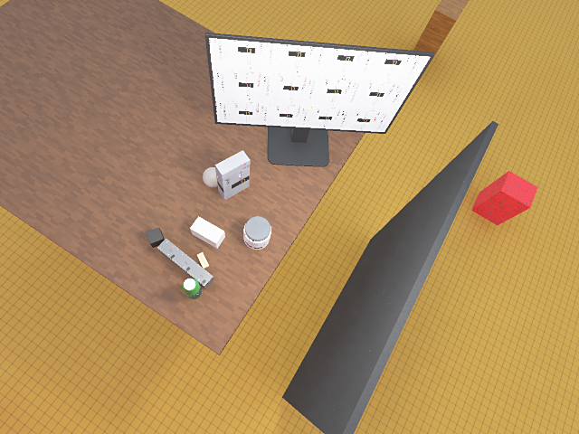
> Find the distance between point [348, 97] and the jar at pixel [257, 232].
~47.9 centimeters
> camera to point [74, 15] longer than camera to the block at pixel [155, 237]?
yes
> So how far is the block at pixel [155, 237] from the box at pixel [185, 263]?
~12.6 centimeters
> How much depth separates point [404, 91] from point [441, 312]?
~102.8 centimeters
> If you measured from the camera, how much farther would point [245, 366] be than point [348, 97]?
~78.7 centimeters
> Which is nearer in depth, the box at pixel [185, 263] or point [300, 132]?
the box at pixel [185, 263]
